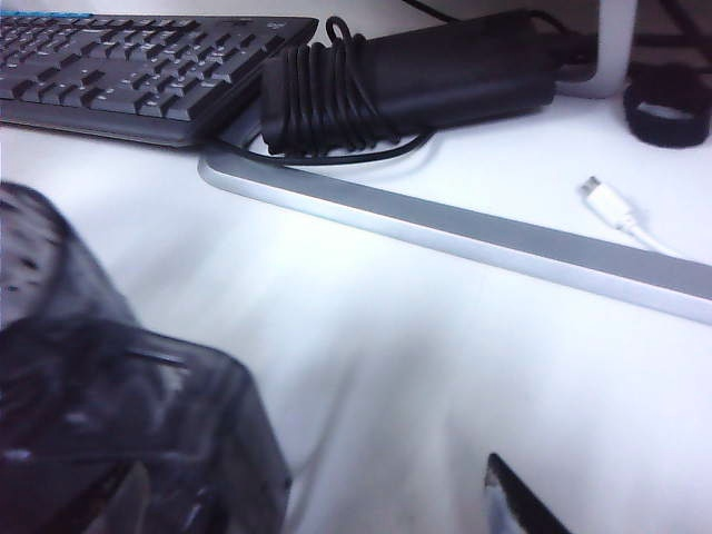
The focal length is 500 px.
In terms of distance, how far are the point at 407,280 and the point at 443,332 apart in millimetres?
29

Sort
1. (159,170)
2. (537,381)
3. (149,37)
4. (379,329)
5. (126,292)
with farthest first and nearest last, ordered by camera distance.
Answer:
1. (149,37)
2. (159,170)
3. (126,292)
4. (379,329)
5. (537,381)

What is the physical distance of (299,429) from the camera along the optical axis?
164 mm

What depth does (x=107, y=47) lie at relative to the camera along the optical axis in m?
0.34

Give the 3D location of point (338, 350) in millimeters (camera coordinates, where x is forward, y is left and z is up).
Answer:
(183, 9, -31)

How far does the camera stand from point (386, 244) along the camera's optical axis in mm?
218

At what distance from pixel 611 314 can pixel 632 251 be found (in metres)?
0.03

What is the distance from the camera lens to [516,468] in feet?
0.47

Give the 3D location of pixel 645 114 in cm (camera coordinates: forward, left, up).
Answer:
(23.4, -13.0, 7.0)

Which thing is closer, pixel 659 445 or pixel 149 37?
pixel 659 445

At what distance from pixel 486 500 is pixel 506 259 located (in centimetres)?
9.0

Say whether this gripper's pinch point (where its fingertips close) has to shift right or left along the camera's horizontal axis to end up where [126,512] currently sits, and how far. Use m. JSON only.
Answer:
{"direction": "left", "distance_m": 0.032}

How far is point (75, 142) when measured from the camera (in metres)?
0.32

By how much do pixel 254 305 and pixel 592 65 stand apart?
195 mm

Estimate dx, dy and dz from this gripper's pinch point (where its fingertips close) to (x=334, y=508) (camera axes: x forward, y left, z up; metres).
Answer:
(0.049, -0.001, -0.032)

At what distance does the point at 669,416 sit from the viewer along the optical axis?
148mm

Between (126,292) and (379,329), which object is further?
(126,292)

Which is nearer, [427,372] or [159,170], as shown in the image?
[427,372]

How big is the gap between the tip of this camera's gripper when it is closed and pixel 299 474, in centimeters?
6.4

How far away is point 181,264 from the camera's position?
22.9 centimetres

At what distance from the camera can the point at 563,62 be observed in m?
0.25

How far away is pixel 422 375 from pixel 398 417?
0.02 meters

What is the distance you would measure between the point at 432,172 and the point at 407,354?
0.10 meters

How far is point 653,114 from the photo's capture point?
0.760ft

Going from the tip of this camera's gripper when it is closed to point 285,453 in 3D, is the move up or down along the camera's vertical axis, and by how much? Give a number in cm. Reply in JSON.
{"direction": "down", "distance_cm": 2.2}

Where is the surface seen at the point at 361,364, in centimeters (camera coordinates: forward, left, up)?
(17.8, 0.0, -3.5)

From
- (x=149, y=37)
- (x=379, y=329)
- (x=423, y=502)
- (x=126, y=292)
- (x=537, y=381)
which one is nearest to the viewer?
(x=423, y=502)
